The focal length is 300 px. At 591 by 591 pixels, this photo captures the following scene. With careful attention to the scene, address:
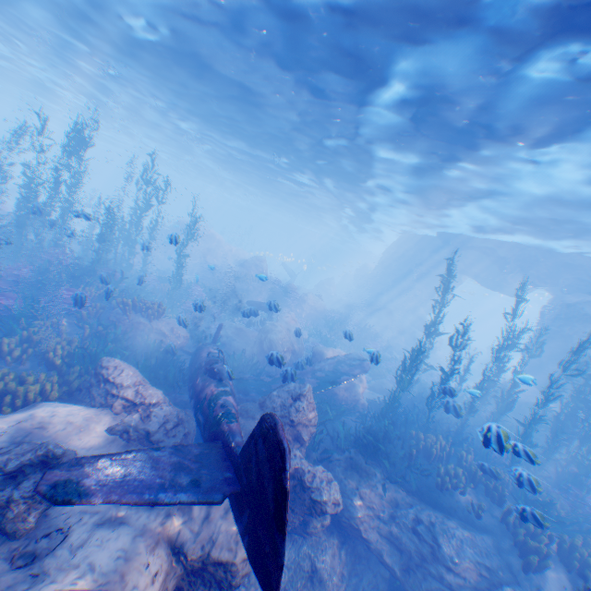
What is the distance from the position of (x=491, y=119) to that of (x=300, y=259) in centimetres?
5874

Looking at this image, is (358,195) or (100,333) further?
(358,195)

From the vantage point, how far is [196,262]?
30.3 m

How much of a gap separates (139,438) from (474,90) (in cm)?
1393

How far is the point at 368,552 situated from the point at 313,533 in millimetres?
2459

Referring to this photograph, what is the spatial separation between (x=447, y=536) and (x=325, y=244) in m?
67.4

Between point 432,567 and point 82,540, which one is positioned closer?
point 82,540

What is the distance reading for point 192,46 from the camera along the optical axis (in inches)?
513

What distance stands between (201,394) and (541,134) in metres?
14.1

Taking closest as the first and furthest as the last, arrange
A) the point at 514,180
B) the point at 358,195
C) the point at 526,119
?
1. the point at 526,119
2. the point at 514,180
3. the point at 358,195

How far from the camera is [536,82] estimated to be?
27.7 feet

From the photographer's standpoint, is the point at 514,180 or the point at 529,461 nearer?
the point at 529,461

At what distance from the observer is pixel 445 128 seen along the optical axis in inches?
477

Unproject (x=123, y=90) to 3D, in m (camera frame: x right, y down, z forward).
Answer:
(-12.71, -15.17, 21.81)

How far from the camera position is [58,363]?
834 cm

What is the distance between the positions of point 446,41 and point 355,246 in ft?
190

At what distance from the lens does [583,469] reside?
35.4 feet

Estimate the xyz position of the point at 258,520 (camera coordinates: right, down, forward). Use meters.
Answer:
(-0.48, 2.87, 3.77)

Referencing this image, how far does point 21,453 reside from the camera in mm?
4539

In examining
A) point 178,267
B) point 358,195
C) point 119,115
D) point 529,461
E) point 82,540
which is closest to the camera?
point 82,540

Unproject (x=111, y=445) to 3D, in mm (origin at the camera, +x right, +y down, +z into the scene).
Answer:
(-3970, 3233, 6367)

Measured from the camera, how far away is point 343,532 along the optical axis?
28.0 ft

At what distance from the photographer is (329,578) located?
776cm
